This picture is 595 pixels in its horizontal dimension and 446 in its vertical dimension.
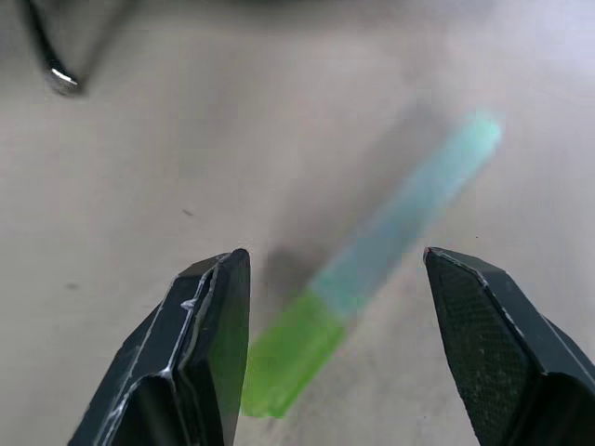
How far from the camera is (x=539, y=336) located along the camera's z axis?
0.198 ft

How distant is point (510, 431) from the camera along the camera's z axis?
0.062 metres

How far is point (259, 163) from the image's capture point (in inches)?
4.85

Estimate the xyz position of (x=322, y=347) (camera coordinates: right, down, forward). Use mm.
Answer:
(8, 36, 104)

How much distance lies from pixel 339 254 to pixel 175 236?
0.051 meters

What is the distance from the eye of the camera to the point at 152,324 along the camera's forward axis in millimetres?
63

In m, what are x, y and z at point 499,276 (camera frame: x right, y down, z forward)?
(0.041, 0.011, 0.072)

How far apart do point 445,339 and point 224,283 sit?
0.180ft

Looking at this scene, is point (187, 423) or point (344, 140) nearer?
point (187, 423)

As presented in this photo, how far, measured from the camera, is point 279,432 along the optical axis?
97mm

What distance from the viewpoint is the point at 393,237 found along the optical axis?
11.6 cm

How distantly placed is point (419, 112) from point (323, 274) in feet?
0.236

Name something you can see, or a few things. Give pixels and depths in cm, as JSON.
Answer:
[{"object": "highlighter", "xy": [372, 280], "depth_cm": 11.1}]

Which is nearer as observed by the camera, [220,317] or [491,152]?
[220,317]

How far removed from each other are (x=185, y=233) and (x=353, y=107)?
75 mm

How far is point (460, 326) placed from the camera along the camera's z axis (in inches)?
3.10

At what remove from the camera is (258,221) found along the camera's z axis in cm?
11.6

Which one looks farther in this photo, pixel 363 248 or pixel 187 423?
pixel 363 248
